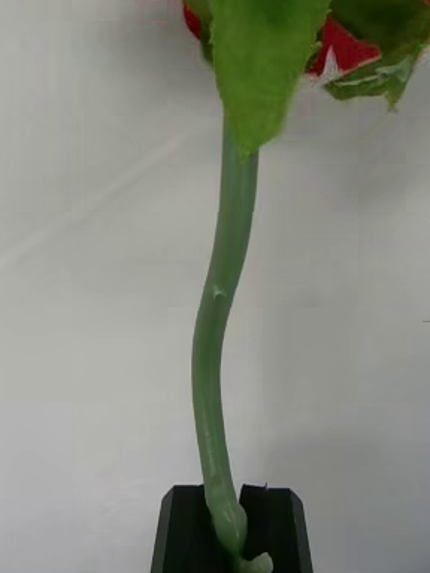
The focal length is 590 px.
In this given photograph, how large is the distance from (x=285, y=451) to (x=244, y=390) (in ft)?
0.069

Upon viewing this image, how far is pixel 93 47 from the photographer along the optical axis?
13.8 centimetres

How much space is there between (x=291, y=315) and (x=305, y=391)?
2.1 centimetres

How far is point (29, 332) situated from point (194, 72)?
7.8cm

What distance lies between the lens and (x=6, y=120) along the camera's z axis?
0.141 meters

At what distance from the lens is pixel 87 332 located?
0.154m

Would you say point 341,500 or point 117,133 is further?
point 341,500

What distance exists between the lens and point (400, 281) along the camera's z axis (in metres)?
0.155

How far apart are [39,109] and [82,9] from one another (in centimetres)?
2.7

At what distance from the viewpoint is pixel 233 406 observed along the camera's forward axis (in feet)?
0.525

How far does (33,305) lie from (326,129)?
0.087 metres

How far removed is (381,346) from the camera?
0.159 meters

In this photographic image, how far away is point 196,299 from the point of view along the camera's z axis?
0.503 ft

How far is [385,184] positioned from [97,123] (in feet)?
0.247

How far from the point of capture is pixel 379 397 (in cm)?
16.2

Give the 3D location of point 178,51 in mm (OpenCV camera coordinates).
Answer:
(-9, -58, 140)

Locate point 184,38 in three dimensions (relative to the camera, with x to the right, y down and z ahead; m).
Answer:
(-0.008, -0.062, 0.139)

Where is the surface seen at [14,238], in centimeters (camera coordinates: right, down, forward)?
(-5.0, -1.2, 14.7)

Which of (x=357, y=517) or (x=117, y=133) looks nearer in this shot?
(x=117, y=133)

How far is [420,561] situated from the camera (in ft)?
0.567
